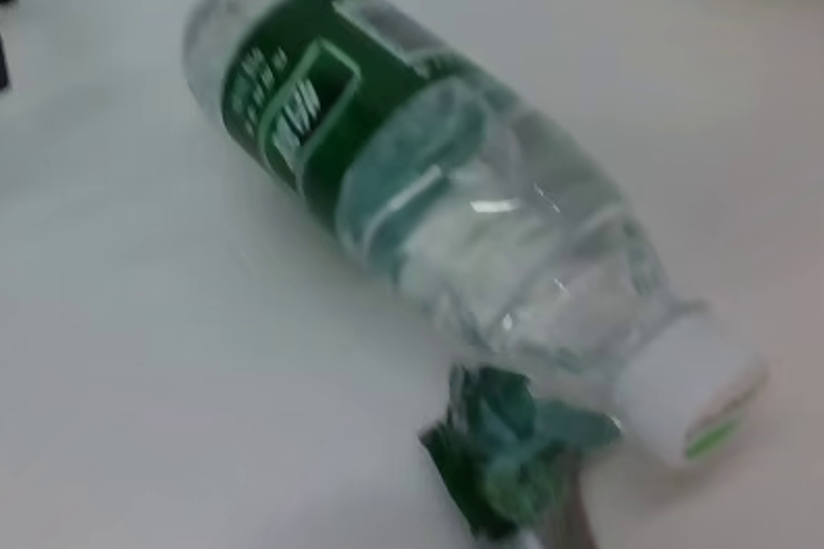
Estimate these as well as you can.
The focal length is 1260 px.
If you moved each item into the custom-cut foam slot meant for the other, which would refuse to go in, the white cap near (685, 391) or the bottle near (440, 179)?
Options: the bottle | the white cap
Answer:
the bottle
If the image is rotated 180 degrees, which side of the white cap near (685, 391) does the bottle near (440, 179) end up on: left or right?
Options: right | left
Answer:
right
If this photo were mirrored left-to-right, would the bottle near (440, 179) then appear to the right of the white cap near (685, 391)?
Options: yes | no
Answer:
yes
